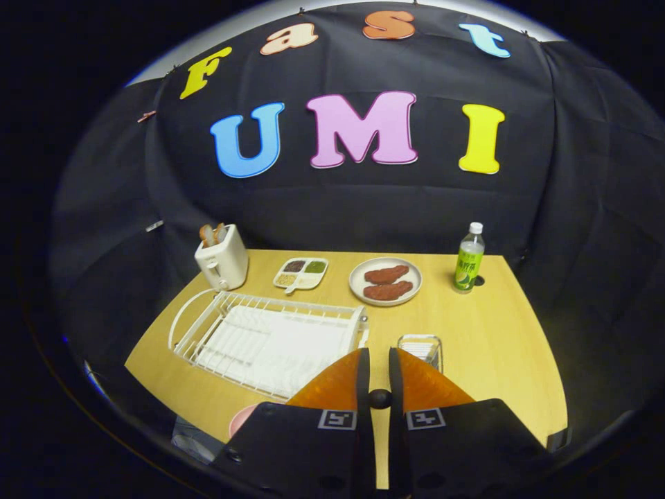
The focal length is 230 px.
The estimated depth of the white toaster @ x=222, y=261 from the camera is 24.5 in.
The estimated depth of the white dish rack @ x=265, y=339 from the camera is 18.8 in.
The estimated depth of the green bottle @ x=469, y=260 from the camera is 17.8 in.
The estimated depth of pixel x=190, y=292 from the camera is 27.4 in.
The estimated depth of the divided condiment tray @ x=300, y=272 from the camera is 27.2 in.
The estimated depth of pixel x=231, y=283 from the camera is 26.3 in.
